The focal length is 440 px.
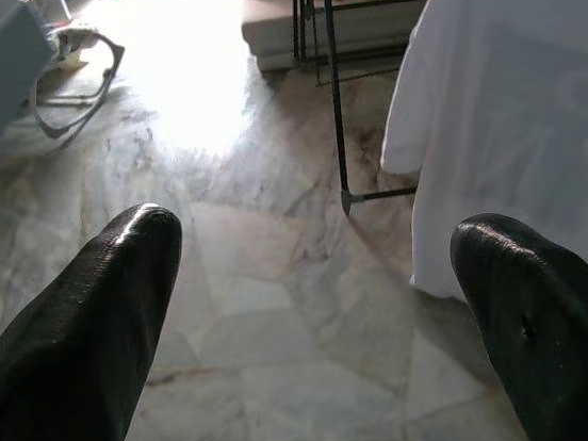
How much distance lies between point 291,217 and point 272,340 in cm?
34.3

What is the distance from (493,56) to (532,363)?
601 millimetres

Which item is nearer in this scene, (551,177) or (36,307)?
(36,307)

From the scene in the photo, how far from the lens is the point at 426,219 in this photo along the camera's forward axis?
783mm

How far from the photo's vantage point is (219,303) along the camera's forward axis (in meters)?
0.973

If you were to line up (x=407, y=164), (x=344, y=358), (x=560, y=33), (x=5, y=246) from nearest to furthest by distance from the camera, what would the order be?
(x=560, y=33)
(x=407, y=164)
(x=344, y=358)
(x=5, y=246)

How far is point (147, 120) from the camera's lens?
1.513 metres

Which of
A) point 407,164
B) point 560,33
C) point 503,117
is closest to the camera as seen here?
point 560,33

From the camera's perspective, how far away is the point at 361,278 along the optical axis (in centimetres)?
98.7

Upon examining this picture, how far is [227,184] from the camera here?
1241mm

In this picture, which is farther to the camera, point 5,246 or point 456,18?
point 5,246

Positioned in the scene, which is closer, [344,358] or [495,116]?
[495,116]

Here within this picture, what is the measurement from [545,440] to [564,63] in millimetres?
601

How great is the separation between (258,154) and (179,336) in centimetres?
61.6

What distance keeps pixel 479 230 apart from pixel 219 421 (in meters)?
0.832

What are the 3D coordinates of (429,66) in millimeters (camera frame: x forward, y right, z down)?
(625, 200, -227)

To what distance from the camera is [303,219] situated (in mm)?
1123

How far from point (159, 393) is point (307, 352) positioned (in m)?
0.302

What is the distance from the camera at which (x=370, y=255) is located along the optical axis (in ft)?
3.373

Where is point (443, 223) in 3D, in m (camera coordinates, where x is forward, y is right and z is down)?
(0.771, 0.267, 0.005)

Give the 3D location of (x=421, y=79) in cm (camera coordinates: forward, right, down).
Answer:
(64.4, 19.3, -21.4)

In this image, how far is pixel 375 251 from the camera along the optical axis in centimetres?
103.4

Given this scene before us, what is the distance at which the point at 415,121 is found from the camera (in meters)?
0.684
